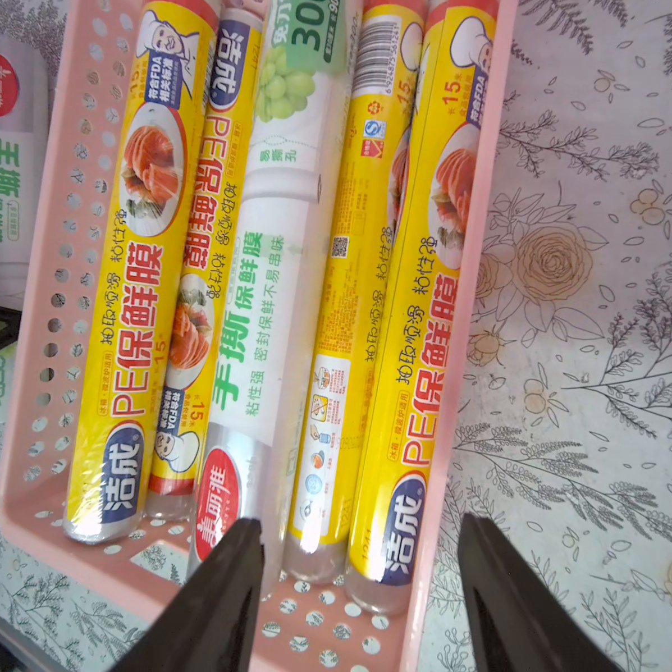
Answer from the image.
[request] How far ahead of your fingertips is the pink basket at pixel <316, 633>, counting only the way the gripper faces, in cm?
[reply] 3.8
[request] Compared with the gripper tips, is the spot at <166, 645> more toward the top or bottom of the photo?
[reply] bottom
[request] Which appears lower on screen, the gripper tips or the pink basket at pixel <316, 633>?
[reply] the pink basket at pixel <316, 633>
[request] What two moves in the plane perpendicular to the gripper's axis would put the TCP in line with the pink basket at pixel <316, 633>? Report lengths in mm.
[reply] left: 20, then down: 113
